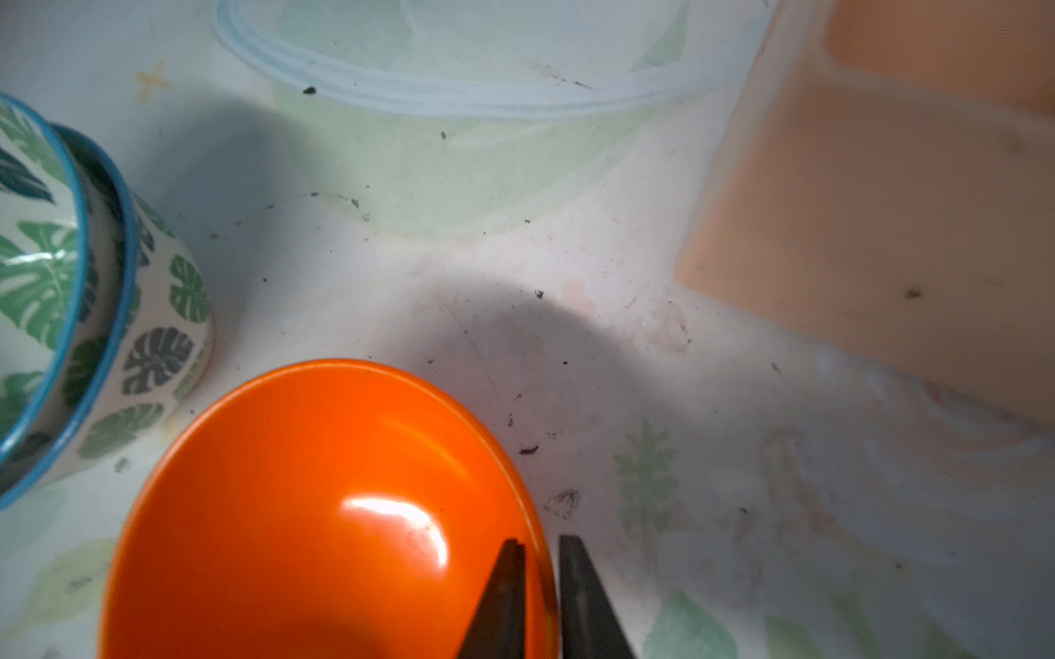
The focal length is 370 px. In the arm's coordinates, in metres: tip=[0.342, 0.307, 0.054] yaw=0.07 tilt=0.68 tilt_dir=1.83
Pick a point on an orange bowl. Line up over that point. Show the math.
Orange bowl: pixel (319, 513)
Going straight down, the gripper lands at: (533, 552)
Error right in the image: about -0.070 m
Error up in the image: about 0.004 m
Image right, in the arm's axes = (cos(yaw), sin(yaw)) = (cos(0.07), sin(0.07)) = (0.998, 0.070)
Image up, in the arm's axes = (-sin(yaw), cos(yaw)) = (-0.070, 0.998)
Move = error right * image right + error up * image up = -0.070 * (0.998, 0.070) + 0.004 * (-0.070, 0.998) = (-0.070, -0.001) m
Goal = tip + move = (0.342, 0.307) + (-0.070, -0.001) = (0.272, 0.306) m
Distance to move = sqrt((-0.070)^2 + (-0.001)^2) = 0.070 m
Lined up to begin with (within 0.02 m)? 0.070 >= 0.02, so no
